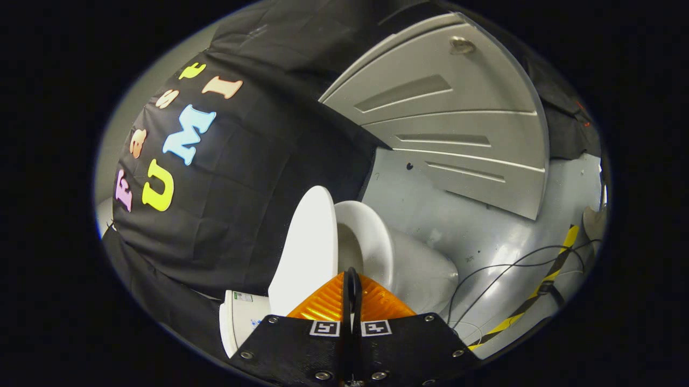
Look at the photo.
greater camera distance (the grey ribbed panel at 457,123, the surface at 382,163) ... the surface at 382,163
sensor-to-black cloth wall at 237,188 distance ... 85.8 cm
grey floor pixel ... 485,231
